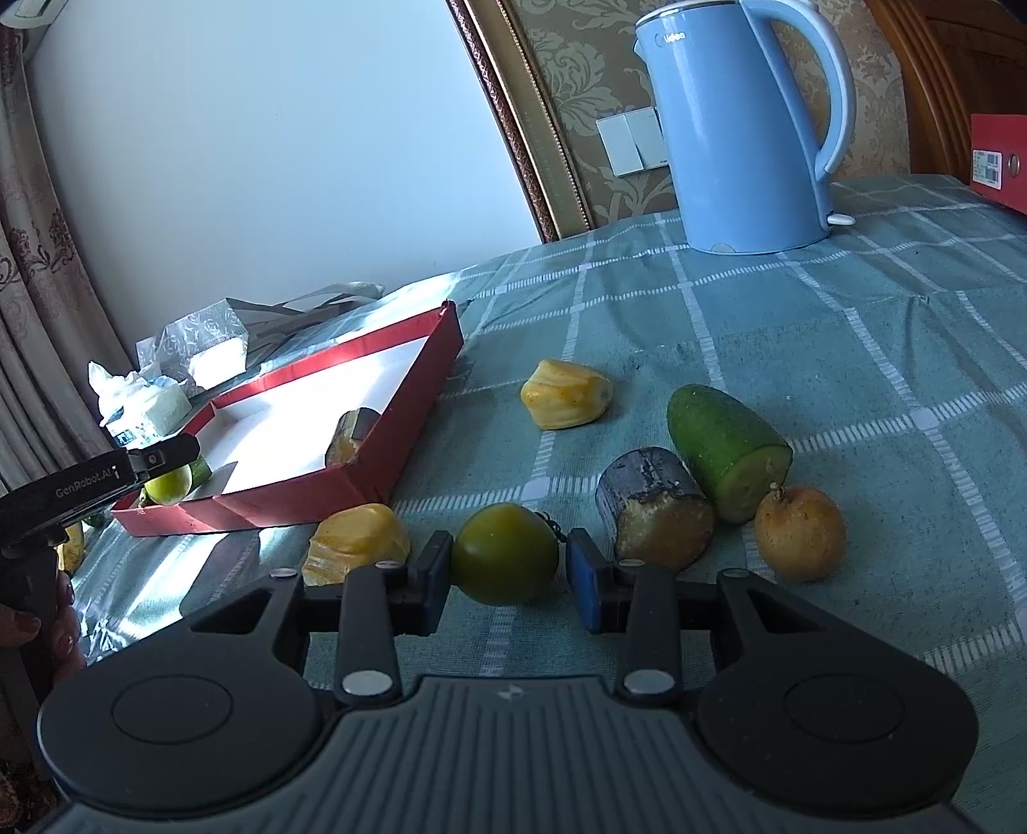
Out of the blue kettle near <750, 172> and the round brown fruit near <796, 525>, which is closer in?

The round brown fruit.

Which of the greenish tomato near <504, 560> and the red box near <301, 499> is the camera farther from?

The red box.

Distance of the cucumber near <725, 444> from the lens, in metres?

About 0.15 metres.

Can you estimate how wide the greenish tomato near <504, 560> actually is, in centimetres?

About 3 centimetres.

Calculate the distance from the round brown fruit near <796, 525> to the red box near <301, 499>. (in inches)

About 9 inches.

